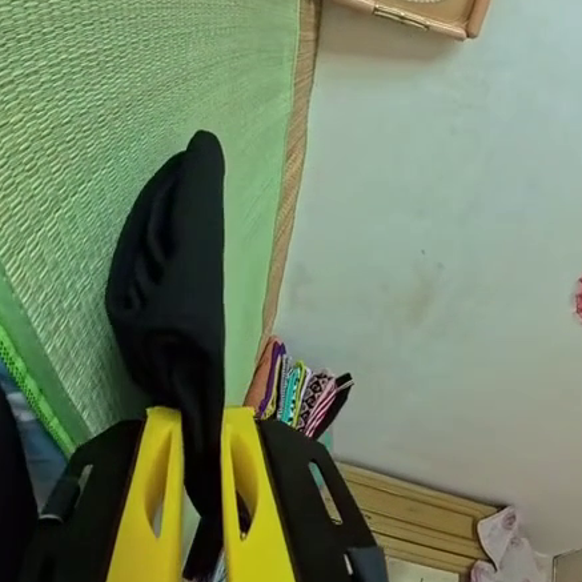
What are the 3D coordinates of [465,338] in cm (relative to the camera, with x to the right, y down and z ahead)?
(66.7, 14.1, 138.4)

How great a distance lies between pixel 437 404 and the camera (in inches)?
63.32

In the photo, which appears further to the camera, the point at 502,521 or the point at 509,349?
the point at 502,521

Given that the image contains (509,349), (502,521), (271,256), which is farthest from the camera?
(502,521)

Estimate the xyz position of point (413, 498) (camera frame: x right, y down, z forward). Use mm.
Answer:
(762, 1118, 1900)

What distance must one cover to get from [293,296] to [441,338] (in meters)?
0.591

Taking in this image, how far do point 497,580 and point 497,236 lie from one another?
5.798 feet

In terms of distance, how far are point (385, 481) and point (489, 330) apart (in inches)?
44.87

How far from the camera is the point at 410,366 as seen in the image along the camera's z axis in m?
1.539

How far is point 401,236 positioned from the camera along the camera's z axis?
1251 millimetres

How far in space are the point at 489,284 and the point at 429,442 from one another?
0.939 meters

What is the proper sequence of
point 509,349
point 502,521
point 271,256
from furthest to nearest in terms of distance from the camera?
point 502,521 → point 509,349 → point 271,256

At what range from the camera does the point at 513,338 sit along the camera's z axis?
1.313 metres

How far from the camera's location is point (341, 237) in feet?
4.301

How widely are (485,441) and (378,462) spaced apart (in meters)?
0.633

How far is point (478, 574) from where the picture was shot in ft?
5.031

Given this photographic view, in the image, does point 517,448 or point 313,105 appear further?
point 517,448

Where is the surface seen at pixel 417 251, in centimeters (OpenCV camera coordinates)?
(41.7, -14.7, 126.1)

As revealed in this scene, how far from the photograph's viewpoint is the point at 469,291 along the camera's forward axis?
127.9 cm

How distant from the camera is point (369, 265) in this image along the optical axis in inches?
52.88

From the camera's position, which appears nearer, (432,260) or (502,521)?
(432,260)

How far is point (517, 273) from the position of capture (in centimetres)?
118.1

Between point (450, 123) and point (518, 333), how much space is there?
75.8cm
